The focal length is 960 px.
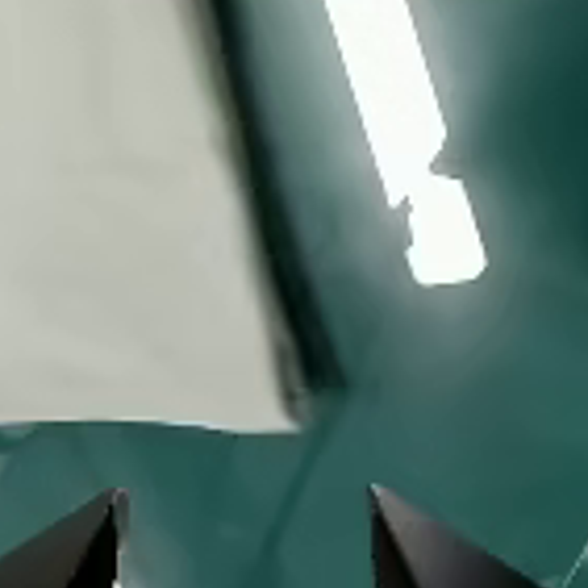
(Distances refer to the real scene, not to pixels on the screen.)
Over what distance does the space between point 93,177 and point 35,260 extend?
0.034 metres

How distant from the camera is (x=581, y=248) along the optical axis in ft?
0.646

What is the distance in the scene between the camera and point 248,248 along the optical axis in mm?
221

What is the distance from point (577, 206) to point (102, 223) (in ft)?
0.356

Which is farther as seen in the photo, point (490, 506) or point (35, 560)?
point (490, 506)

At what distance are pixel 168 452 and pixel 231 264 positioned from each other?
72mm

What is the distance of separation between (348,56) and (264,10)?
0.76 inches

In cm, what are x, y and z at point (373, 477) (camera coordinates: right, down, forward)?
(2.0, 4.7, 24.5)

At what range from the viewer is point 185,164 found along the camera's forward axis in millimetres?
216

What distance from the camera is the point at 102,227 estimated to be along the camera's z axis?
23.4cm

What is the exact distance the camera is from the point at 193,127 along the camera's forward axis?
0.693 feet

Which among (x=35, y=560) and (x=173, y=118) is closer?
(x=35, y=560)

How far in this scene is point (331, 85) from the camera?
0.655 feet

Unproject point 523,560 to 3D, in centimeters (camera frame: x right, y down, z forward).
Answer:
(5.7, 6.6, 23.9)

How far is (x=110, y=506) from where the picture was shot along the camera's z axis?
0.153m

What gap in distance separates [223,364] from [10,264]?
2.53 inches

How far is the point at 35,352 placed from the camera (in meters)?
0.264

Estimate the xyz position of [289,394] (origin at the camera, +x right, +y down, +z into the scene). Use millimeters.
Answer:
(-1, 25, 238)

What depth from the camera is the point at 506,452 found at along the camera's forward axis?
226 millimetres

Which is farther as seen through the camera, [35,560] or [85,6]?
[85,6]

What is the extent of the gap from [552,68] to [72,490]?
191 mm
